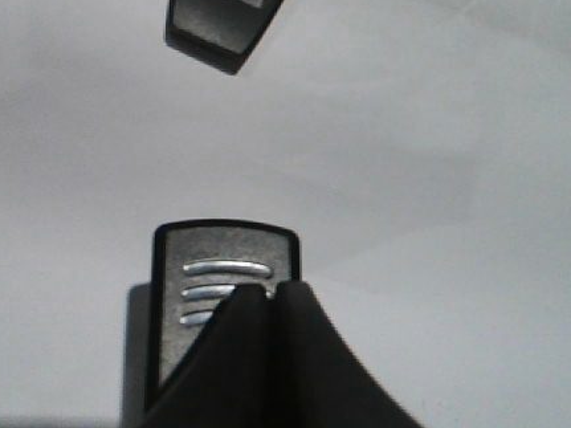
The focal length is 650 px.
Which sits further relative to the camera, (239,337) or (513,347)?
(513,347)

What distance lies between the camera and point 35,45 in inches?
7.87

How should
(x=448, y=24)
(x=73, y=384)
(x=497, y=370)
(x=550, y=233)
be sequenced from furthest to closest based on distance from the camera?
(x=448, y=24) → (x=550, y=233) → (x=497, y=370) → (x=73, y=384)

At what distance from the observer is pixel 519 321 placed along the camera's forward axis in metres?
0.206

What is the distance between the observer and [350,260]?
7.69 inches

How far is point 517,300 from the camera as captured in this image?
0.209 meters

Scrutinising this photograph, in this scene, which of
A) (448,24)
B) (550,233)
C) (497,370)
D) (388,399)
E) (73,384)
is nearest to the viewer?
(388,399)

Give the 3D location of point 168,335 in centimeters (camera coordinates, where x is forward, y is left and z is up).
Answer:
(14.6, 2.6, -2.7)

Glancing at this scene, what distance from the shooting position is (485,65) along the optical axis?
0.241 meters

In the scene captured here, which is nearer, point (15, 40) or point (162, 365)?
point (162, 365)

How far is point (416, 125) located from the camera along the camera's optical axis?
22.3 cm

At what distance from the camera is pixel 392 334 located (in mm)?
193

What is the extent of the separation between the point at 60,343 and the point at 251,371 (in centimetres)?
9.6

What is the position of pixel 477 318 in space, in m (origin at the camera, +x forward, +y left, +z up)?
(0.203, -0.058, -0.031)

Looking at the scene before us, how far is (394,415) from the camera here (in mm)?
79

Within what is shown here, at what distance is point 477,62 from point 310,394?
0.188m

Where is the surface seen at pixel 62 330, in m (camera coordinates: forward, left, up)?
(0.169, 0.057, -0.030)

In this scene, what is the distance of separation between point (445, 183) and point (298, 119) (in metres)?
0.053

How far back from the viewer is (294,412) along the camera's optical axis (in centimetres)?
8.3

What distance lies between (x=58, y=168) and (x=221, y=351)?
114 millimetres

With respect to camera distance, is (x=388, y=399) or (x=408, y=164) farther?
(x=408, y=164)

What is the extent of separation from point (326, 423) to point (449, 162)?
0.159 metres

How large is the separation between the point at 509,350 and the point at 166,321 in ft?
0.357
